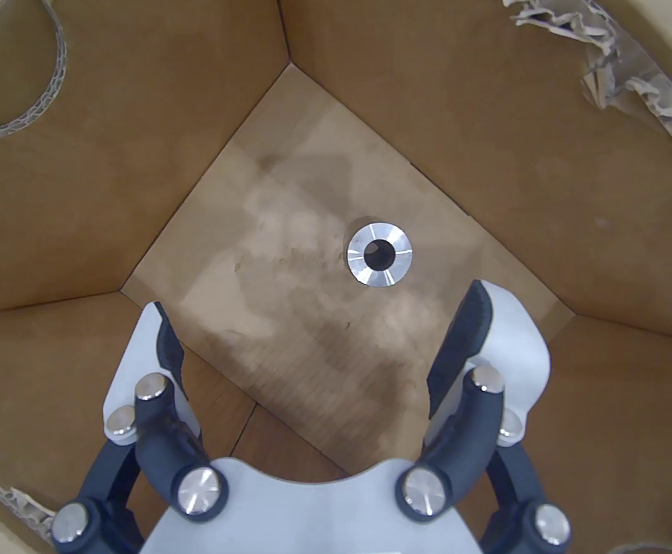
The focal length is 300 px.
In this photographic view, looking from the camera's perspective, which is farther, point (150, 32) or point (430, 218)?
point (430, 218)

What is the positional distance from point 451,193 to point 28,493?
0.26 metres

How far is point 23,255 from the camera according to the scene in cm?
13.0

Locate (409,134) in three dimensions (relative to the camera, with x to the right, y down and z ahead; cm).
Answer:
(4.5, -8.7, 18.6)

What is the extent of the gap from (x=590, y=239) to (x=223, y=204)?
0.743 ft

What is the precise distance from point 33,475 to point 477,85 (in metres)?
0.22

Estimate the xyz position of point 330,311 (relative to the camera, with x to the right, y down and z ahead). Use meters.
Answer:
(-0.006, 0.029, 0.231)

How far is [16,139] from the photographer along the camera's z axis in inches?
3.74

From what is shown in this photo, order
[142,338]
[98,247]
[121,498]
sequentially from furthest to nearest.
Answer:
[98,247]
[142,338]
[121,498]

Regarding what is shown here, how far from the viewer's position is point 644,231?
0.11 meters

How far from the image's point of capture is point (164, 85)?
0.13 m

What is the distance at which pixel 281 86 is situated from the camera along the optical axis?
0.21 meters

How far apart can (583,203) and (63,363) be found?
25.9 centimetres

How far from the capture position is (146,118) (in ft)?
0.46

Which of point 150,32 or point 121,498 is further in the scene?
point 150,32

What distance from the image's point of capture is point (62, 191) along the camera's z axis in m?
0.13

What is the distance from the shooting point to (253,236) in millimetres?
226

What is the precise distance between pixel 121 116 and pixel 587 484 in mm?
287

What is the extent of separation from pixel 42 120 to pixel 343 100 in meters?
0.17

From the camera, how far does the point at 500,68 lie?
9.7cm

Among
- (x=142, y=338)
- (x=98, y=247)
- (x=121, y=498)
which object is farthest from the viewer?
(x=98, y=247)

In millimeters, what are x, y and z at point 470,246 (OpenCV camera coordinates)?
(100, -20, 227)
